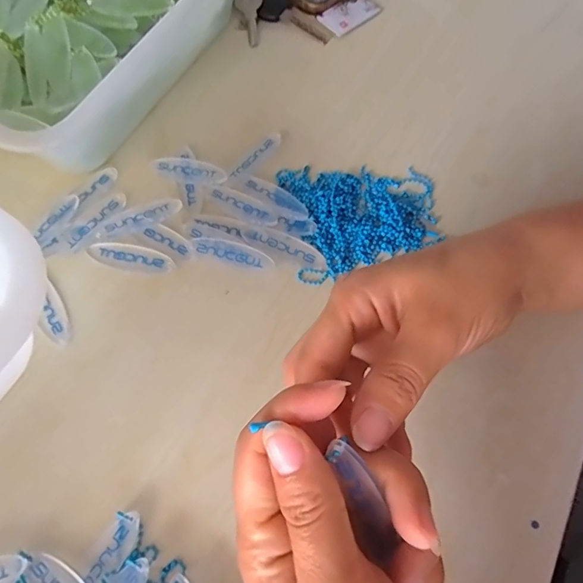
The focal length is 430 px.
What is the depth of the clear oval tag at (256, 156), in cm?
30.6
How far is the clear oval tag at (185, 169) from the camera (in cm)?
29.9
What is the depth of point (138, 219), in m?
0.285
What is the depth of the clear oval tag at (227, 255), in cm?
27.5
